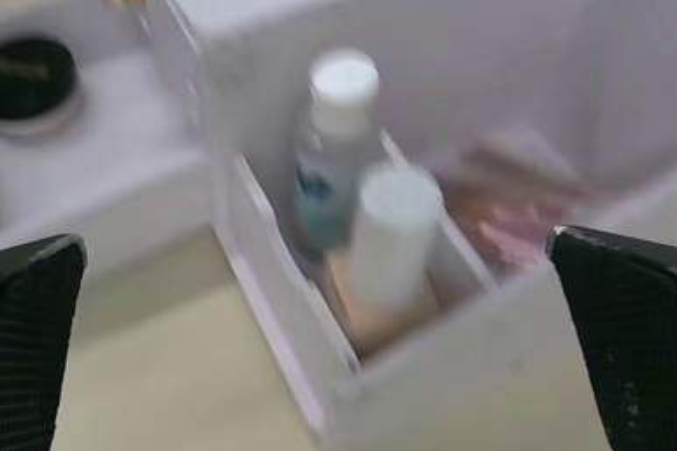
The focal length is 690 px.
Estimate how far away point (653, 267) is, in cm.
7.8
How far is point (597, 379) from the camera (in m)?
0.092
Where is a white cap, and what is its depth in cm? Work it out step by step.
Position in the image: (399, 216)
Edges: (353, 228), (432, 243)
Span in the image = sqrt((432 - 353)**2 + (243 - 228)**2) = 80 px
Physical span ~ 2.3 cm
Depth = focal length * physical span / span in the image = 690 * 2.3 / 80 = 19.8 cm
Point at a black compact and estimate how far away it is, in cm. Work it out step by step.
Position in the image: (25, 90)
Edges: (14, 39), (34, 135)
Span in the image = sqrt((34 - 14)**2 + (135 - 39)**2) = 98 px
Physical span ~ 4.9 cm
Depth = focal length * physical span / span in the image = 690 * 4.9 / 98 = 34.5 cm
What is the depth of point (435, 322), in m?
0.222
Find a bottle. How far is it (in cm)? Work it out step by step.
Position in the image: (341, 137)
Edges: (295, 155), (383, 155)
Span in the image = 383 - 295 = 88 px
Physical span ~ 3.2 cm
Depth = focal length * physical span / span in the image = 690 * 3.2 / 88 = 25.1 cm
